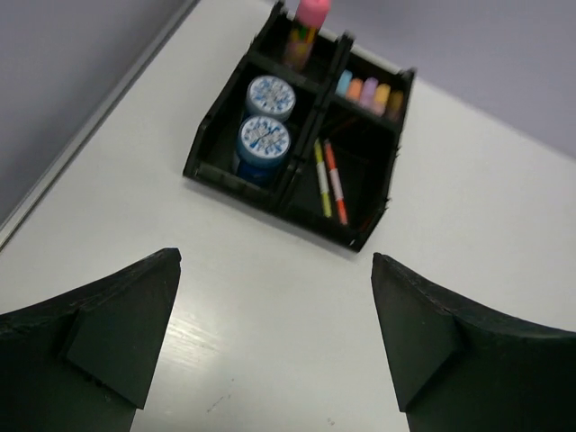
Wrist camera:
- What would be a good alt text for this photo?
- A black divided organizer holding round blue containers and colorful sticks sits on a white surface in front of two dark gripper fingers.
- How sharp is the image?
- The image is somewhat soft and blurry, so fine details are hard to make out.
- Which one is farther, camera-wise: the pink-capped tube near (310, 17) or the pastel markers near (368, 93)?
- The pastel markers.
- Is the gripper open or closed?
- The gripper is open, with a wide gap between its two fingers.
